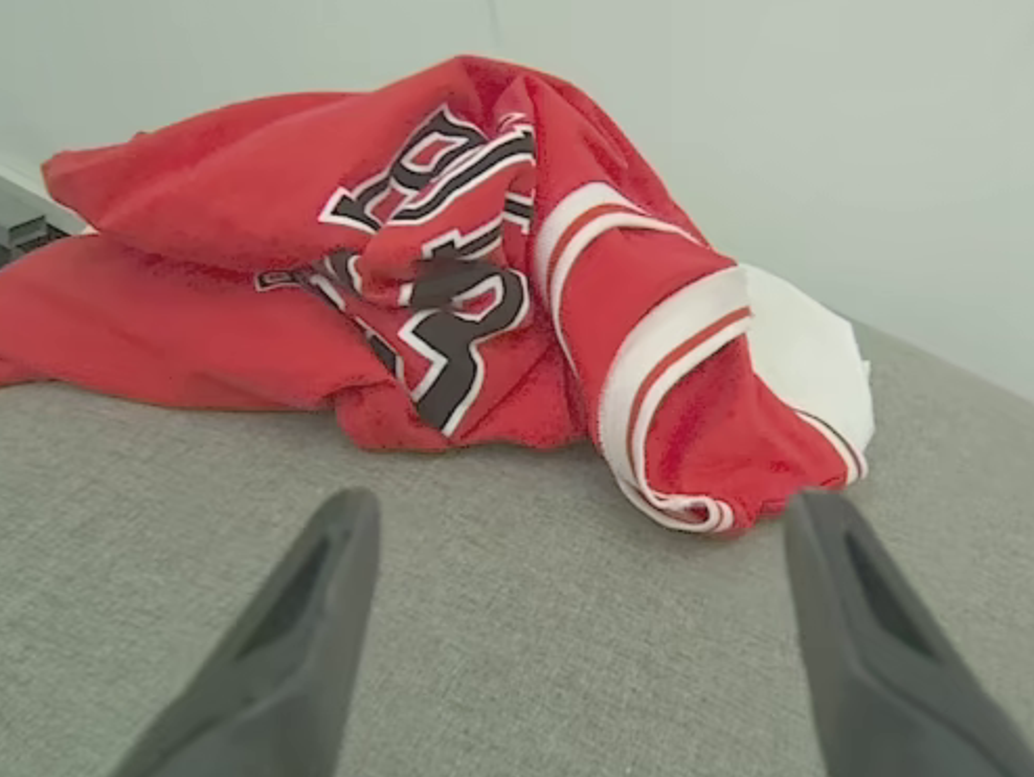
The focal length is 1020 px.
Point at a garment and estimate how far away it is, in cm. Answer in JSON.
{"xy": [409, 258], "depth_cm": 26.3}
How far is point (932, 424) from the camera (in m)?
0.40
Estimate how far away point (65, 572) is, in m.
0.24
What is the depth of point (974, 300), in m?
0.63
